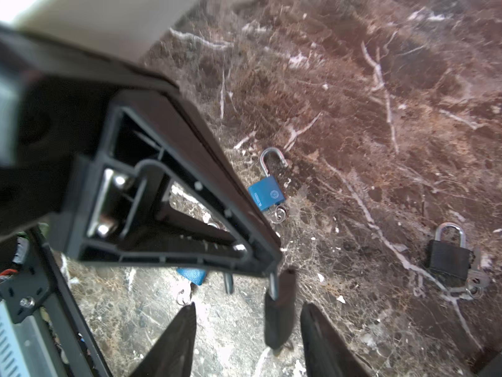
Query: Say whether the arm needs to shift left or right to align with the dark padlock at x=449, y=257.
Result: Confirmed: right.
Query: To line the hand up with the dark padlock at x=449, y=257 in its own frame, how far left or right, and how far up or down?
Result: Shift 20.4cm to the right and 5.8cm down.
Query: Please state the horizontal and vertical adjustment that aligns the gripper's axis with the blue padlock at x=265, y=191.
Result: You'd move 2.5cm to the right and 2.8cm down.
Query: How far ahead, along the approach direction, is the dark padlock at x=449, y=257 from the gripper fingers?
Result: Approximately 9.9cm.
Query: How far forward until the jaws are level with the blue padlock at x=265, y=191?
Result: Approximately 17.6cm.
